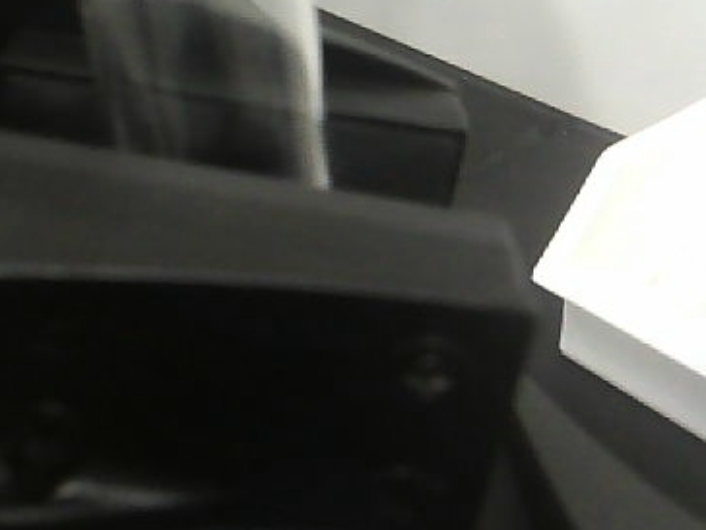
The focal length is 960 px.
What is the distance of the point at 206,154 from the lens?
84 mm

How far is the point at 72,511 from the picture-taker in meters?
0.07

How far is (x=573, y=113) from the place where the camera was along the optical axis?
78.9 cm

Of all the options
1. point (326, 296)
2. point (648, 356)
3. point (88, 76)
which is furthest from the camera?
point (648, 356)

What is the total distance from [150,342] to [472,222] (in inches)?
1.01

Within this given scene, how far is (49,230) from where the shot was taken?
6.1cm

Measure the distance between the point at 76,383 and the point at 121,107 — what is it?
3.1 cm

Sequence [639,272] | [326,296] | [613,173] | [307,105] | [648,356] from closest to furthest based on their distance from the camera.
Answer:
[326,296]
[307,105]
[648,356]
[613,173]
[639,272]

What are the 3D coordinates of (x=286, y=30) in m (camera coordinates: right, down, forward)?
(-0.006, -0.021, 0.085)

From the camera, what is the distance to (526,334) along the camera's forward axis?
6.5 cm

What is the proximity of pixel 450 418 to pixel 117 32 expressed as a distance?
0.04 metres

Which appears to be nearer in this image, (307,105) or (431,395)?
(431,395)

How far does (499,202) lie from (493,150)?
0.08m

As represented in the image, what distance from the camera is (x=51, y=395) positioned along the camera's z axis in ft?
0.21

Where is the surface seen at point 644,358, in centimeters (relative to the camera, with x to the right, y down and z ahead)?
(13.7, 4.3, 46.9)

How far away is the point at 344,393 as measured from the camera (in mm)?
66

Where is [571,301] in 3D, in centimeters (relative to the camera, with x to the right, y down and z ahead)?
(11.0, 1.8, 49.6)

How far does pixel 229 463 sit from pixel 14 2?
0.07 metres

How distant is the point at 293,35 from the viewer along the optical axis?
8.6cm

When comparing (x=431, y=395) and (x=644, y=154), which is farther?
(x=644, y=154)

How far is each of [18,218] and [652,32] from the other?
71.6 centimetres

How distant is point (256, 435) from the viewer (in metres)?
0.07
